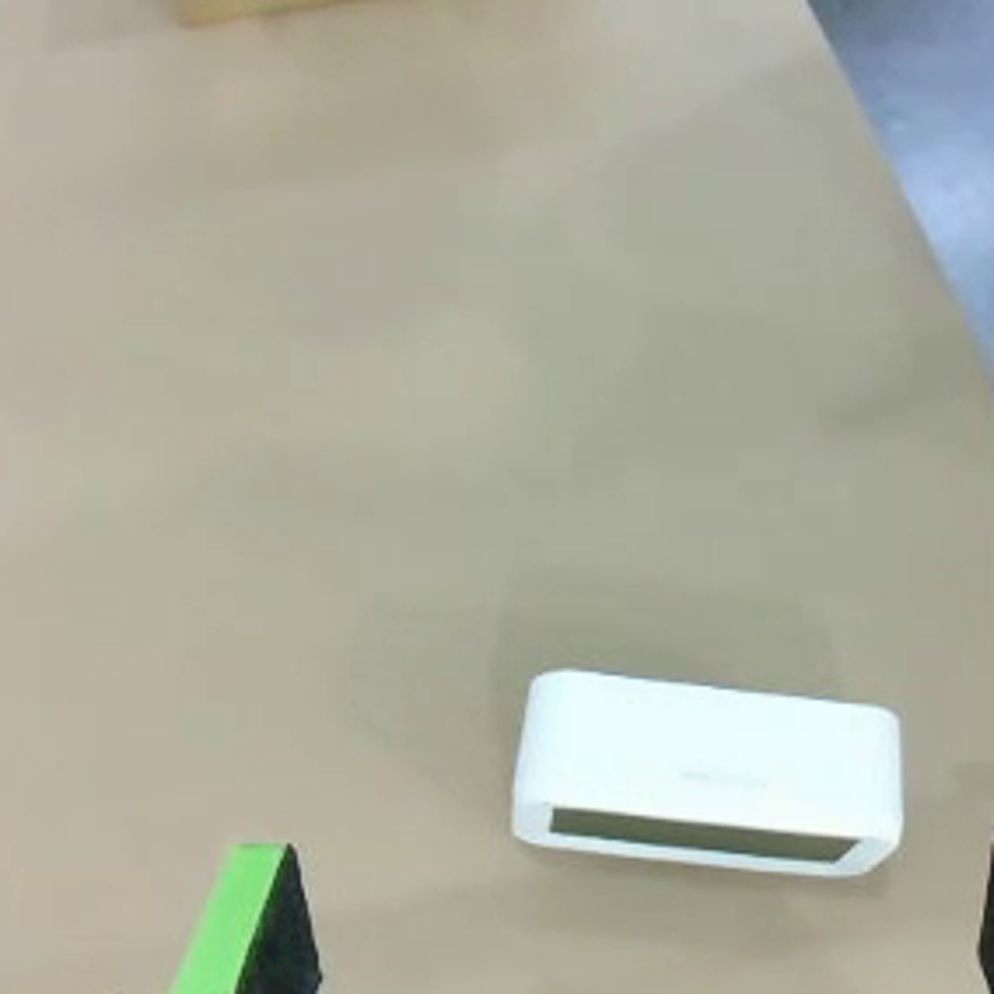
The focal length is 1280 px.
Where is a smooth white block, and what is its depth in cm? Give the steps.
Pixel: (705, 771)
Endpoints: (520, 755), (902, 797)
Size in the image = √((902 - 520)² + (797 - 755)²) = 384 px
Real size ≈ 13.3 cm
Depth = focal length · real size / size in the image = 1280 · 13.3 / 384 = 44.3 cm
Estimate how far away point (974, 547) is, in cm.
55.8
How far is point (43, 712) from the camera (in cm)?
47.9
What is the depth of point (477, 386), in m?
0.573
